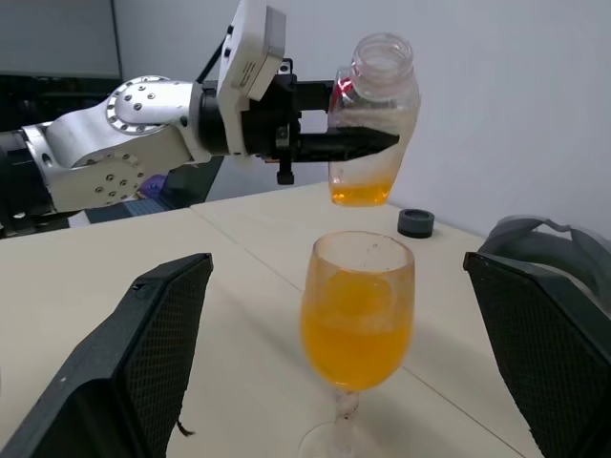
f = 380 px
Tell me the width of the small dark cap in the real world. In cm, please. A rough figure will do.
6 centimetres.
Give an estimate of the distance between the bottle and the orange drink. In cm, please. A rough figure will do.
14 centimetres.
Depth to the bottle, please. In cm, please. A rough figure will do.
25 centimetres.
